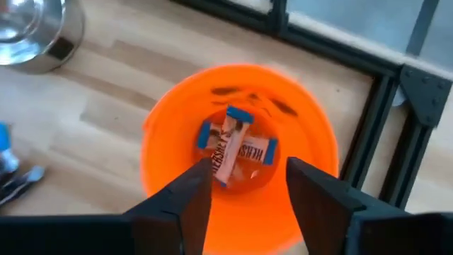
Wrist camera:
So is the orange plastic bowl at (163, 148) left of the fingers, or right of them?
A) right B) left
B
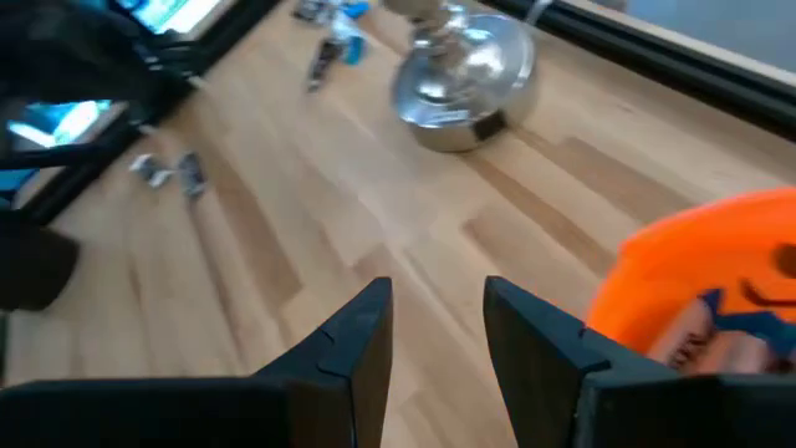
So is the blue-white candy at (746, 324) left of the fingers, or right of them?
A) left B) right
B
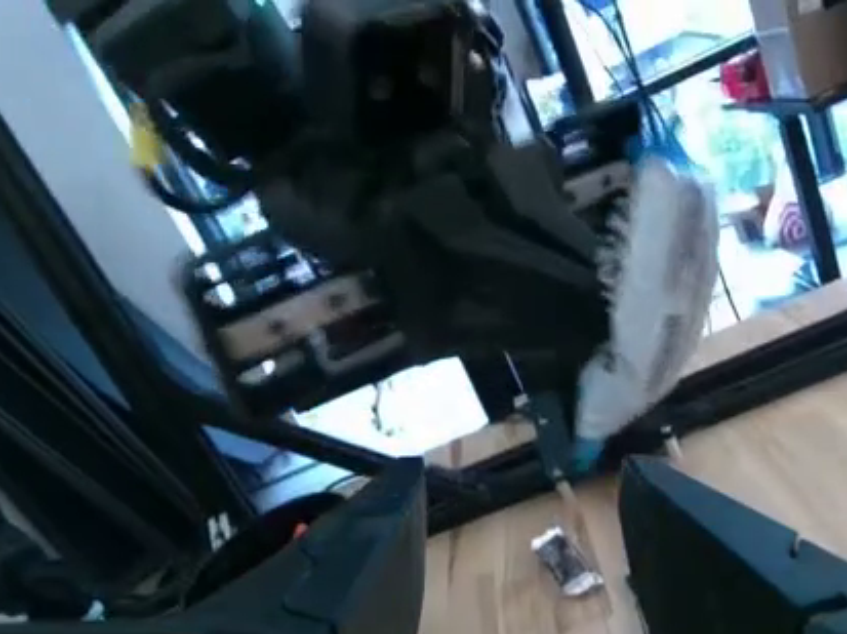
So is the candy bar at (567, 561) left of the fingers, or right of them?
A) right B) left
A
